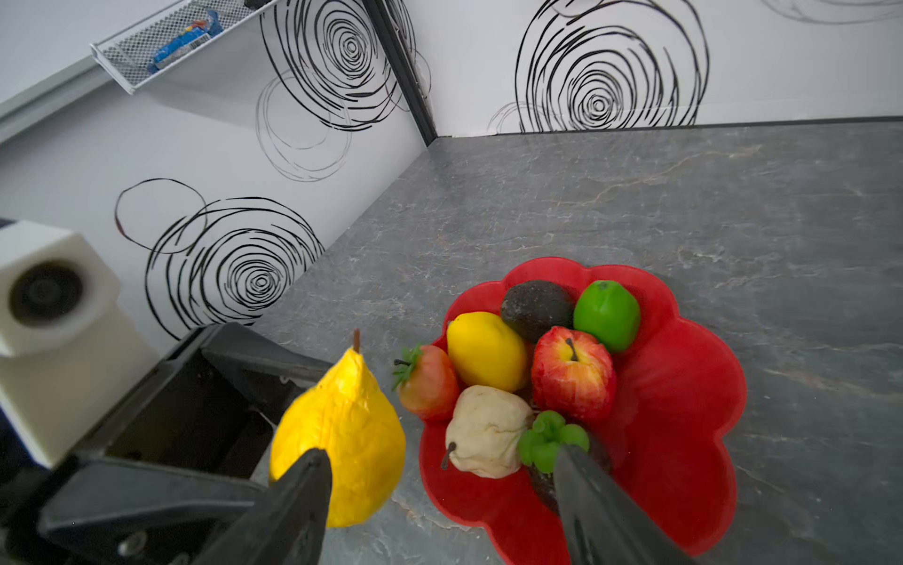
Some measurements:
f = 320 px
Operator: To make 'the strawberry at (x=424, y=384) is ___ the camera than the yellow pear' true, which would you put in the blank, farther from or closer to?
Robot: farther from
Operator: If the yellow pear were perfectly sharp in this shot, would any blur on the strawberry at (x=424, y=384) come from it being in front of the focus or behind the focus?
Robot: behind the focus
